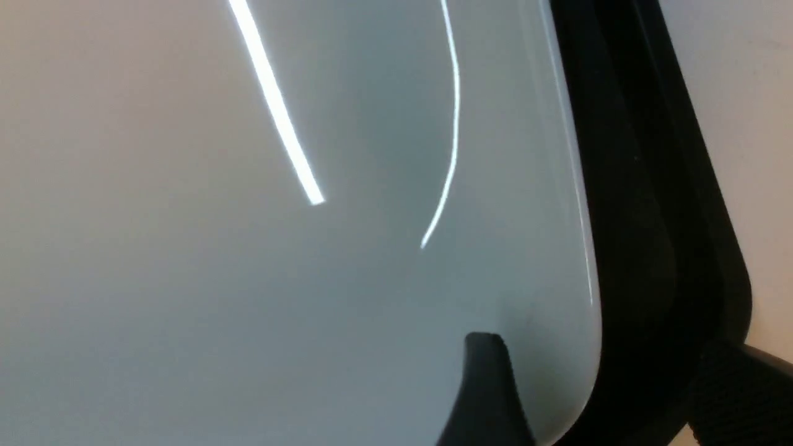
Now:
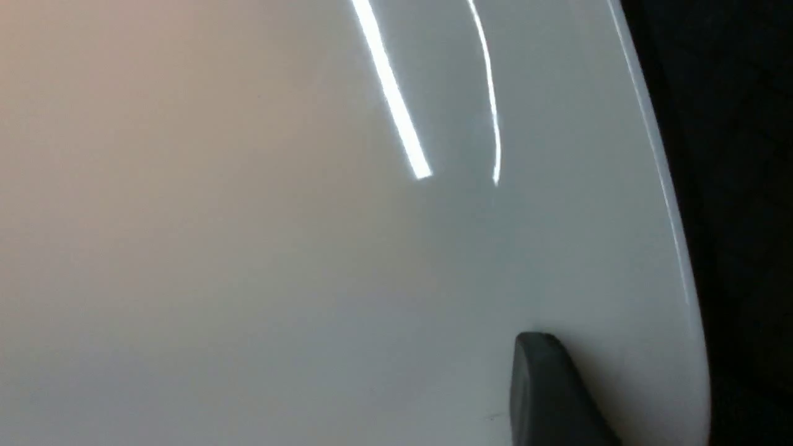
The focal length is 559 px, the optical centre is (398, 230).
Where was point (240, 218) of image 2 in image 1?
[116, 229]
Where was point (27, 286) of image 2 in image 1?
out of view
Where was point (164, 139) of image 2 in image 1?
[42, 163]
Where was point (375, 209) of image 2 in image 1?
[237, 214]
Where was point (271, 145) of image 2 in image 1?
[141, 163]
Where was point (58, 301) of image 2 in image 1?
out of view
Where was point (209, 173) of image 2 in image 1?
[85, 191]
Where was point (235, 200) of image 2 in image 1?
[110, 213]
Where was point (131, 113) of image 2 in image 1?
[11, 140]
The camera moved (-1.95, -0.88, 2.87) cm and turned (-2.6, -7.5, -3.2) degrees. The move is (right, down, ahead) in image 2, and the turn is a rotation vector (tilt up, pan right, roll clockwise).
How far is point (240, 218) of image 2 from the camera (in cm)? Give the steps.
In image 1: (116, 229)
Lens distortion: small
Without the rotation = (116, 229) rotated by (2.6, 7.5, 3.2) degrees = (203, 191)
Disparity in x = 203 − 240 = -37 px
Pixels from centre = 203 − 398 = -195 px
Depth = (focal length × move right − pixels from centre × move ahead) ÷ disparity = (559 × (-1.95) − (-195) × 2.87) ÷ (-37) = (-1090.05 − (-559.65)) ÷ (-37) = -530.4 ÷ (-37) = 14.3 cm
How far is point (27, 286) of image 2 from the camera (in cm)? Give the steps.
In image 1: out of view, so can't triangulate
Depth ≈ 15.1 cm
